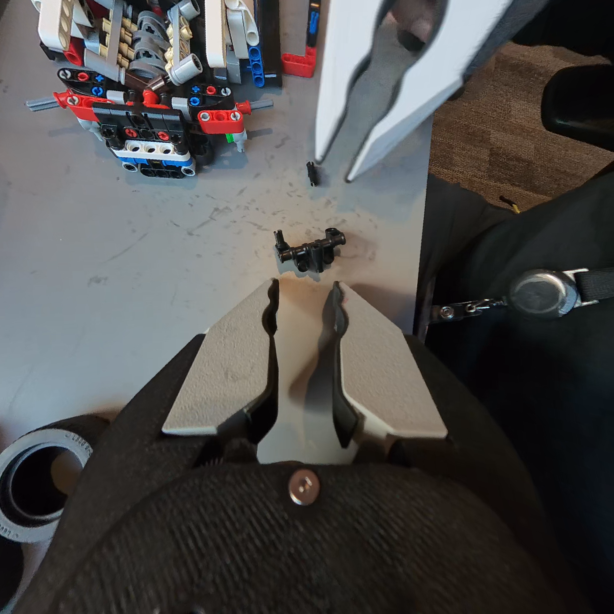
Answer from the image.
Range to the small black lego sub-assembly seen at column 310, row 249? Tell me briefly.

The camera is 14.6 cm from the small black lego sub-assembly seen at column 310, row 249.

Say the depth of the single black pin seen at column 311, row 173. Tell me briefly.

About 16.6 cm from the camera.

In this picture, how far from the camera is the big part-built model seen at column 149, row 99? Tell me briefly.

Maybe 13.7 cm.

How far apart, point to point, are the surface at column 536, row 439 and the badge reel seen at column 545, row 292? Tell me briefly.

Around 8.2 cm.

